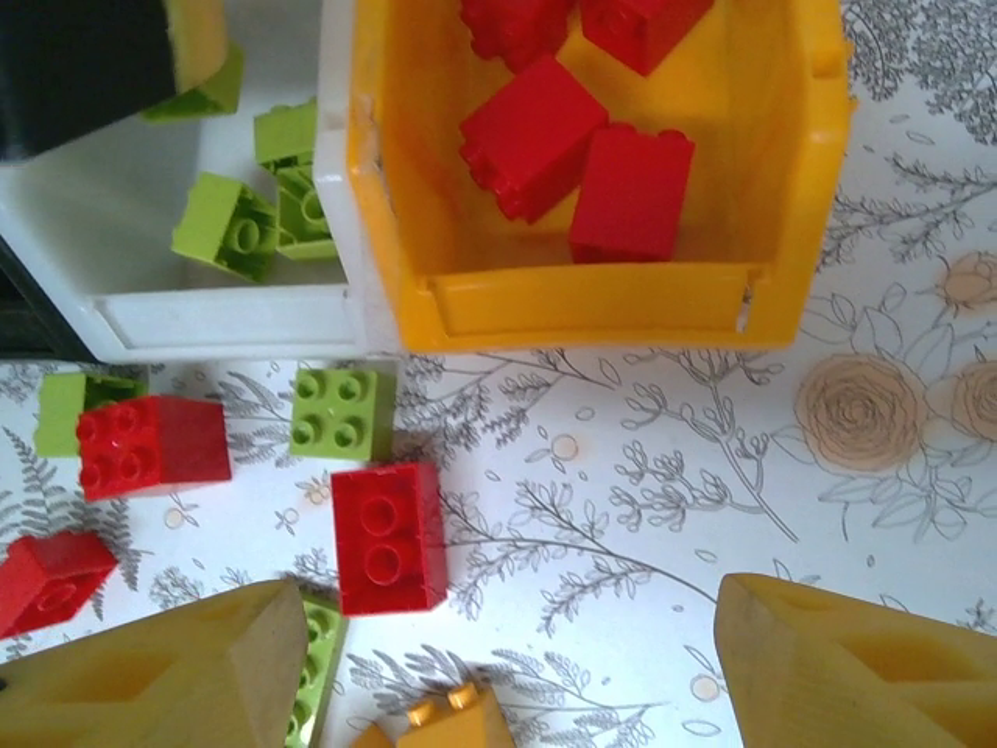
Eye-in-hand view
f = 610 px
Is it true that advancing the gripper 7.3 centimeters would make its fingertips overshoot the orange container at (753, 84)? True or false?
False
Compared to the green lego at (345, 409), does the orange container at (753, 84) lie to the left or the right in this wrist-camera image?
Right
Determine whether the orange container at (753, 84) is down or up from the green lego at (345, 409) in the image.
Up
Would the fingertips stop short of the green lego at (345, 409) with the gripper advancing 26 centimeters? True or false?
False
